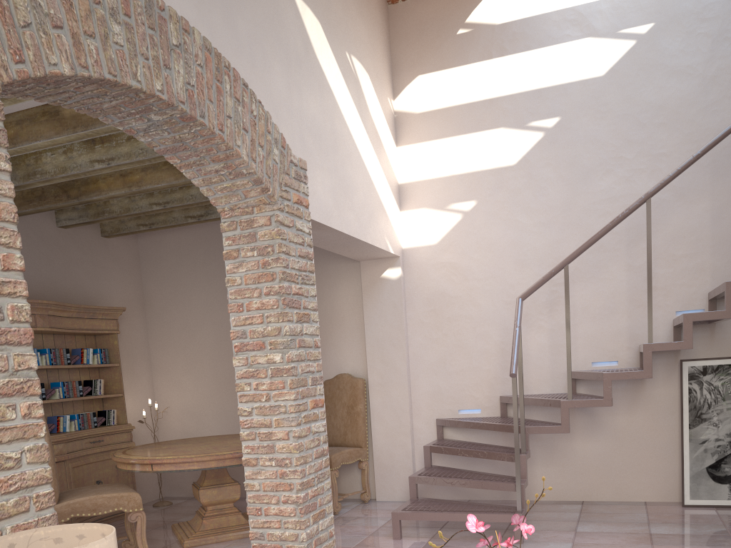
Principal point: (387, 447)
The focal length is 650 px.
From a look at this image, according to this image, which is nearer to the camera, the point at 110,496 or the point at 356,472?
the point at 110,496

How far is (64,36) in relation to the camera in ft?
7.50

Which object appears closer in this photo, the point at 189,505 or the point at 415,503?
the point at 415,503

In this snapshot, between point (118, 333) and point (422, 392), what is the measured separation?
115 inches

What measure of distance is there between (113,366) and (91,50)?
13.3ft

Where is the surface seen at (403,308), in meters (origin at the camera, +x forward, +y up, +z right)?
(5.85, 1.25, 0.15)

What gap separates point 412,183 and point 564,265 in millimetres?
1897

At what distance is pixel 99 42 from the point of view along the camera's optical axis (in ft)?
8.03

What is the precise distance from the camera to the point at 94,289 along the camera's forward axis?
6222mm

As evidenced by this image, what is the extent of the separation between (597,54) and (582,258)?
156cm

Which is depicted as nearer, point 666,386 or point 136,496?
point 136,496

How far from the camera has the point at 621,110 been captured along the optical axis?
16.8 ft

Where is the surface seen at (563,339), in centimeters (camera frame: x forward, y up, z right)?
(550, 91, 150)

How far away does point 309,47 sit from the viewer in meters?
4.14

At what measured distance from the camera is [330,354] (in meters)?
6.24

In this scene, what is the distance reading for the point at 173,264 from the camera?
6.69 meters

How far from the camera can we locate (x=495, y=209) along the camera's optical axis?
5540mm

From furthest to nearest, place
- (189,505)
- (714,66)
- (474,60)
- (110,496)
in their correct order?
(189,505) → (474,60) → (714,66) → (110,496)

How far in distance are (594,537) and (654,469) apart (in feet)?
4.20

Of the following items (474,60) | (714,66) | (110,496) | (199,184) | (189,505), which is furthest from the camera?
(189,505)

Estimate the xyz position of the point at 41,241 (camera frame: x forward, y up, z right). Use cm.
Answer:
(566, 180, -303)

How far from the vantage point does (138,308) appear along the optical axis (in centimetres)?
678

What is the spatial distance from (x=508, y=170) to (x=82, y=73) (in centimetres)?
389
